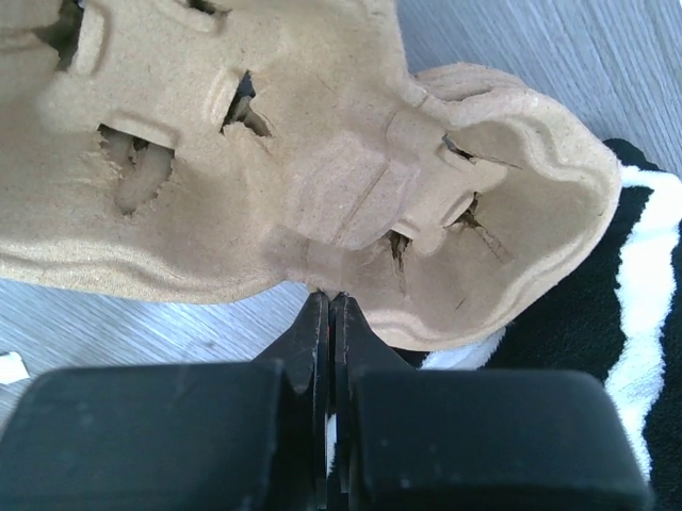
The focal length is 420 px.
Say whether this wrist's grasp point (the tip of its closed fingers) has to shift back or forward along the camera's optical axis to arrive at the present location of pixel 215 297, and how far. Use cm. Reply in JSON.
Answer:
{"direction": "back", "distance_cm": 3.3}

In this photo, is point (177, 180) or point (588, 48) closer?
point (177, 180)

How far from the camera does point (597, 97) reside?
213 mm

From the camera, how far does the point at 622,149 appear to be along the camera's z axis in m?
0.20

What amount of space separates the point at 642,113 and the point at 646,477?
183 millimetres

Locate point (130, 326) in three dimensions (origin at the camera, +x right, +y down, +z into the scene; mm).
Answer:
(-101, 34, 198)

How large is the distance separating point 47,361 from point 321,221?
0.17 metres

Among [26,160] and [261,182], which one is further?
[261,182]

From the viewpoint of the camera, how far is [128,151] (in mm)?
109

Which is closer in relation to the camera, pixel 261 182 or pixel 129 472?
pixel 129 472

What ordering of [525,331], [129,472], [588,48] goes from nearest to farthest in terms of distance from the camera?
[129,472]
[525,331]
[588,48]

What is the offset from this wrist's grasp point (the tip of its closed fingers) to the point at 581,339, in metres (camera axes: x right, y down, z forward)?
(0.099, 0.016, 0.017)

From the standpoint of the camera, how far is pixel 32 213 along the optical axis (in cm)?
8.6

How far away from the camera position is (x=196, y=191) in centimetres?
11.6

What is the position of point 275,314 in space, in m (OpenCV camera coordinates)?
(-0.035, 0.031, 0.215)

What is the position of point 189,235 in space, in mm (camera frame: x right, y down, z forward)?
(-41, -5, 112)

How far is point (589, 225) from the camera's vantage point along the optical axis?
0.12 meters

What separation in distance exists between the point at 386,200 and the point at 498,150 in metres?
0.04

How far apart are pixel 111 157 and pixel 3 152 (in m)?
0.02

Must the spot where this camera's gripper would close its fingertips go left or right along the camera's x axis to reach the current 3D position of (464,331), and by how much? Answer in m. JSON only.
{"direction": "right", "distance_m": 0.045}

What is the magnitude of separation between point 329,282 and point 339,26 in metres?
0.07

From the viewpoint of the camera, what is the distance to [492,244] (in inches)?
5.66

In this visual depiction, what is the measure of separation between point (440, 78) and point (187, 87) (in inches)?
2.79

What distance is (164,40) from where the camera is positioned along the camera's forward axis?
100 mm

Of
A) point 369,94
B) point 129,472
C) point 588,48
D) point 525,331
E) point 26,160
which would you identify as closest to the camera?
point 129,472

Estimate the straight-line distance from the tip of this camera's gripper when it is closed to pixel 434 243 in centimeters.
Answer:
4.2

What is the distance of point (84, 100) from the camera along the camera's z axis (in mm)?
98
